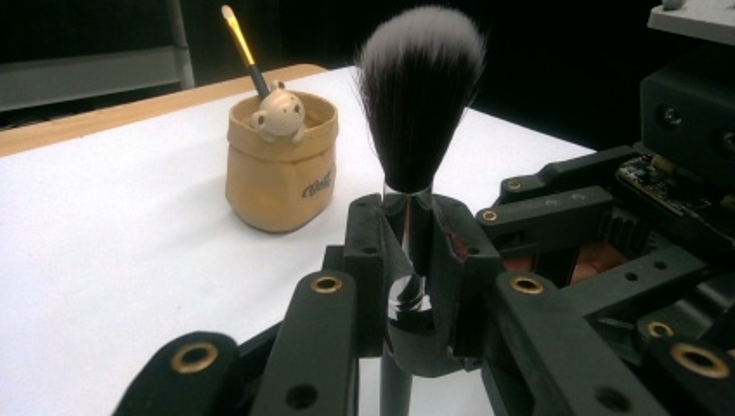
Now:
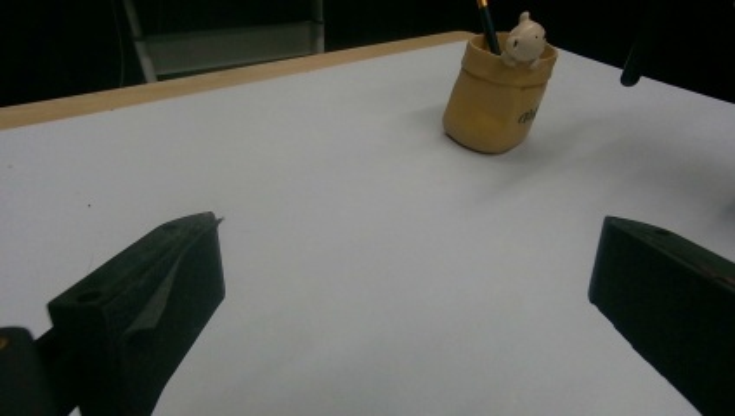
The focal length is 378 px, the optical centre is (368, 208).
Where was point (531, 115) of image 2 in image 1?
[320, 185]
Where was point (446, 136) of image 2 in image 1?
[234, 214]
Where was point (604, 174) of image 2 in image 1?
hidden
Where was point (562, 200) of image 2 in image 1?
hidden
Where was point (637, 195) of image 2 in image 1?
hidden
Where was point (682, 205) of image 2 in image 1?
hidden
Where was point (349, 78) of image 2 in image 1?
[138, 142]
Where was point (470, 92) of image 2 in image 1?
[240, 169]
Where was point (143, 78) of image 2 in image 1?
out of view
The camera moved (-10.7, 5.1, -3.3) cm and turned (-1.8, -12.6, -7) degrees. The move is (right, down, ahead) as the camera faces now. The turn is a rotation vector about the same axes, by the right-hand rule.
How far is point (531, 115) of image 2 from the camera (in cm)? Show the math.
Same point in image 1: (320, 185)
Lens distortion: small
Corrected for the turn = (320, 185) rotated by (1.8, 12.6, 7) degrees = (407, 173)
Shift in x = 407 - 531 = -124 px
Pixels from centre = 407 - 368 = 39 px
Depth = (focal length * move right - pixels from centre * move ahead) / shift = (378 * (-10.7) - 39 * (-3.3)) / (-124) = (-4044.6 - (-128.7)) / (-124) = -3915.9 / (-124) = 31.6 cm
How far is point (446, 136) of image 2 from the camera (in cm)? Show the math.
Same point in image 1: (234, 214)
Lens distortion: small
Corrected for the turn = (234, 214) rotated by (1.8, 12.6, 7) degrees = (323, 191)
Shift in x = 323 - 446 = -123 px
Pixels from centre = 323 - 368 = -45 px
Depth = (focal length * move right - pixels from centre * move ahead) / shift = (378 * (-10.7) - (-45) * (-3.3)) / (-123) = (-4044.6 - 148.5) / (-123) = -4193.1 / (-123) = 34.1 cm
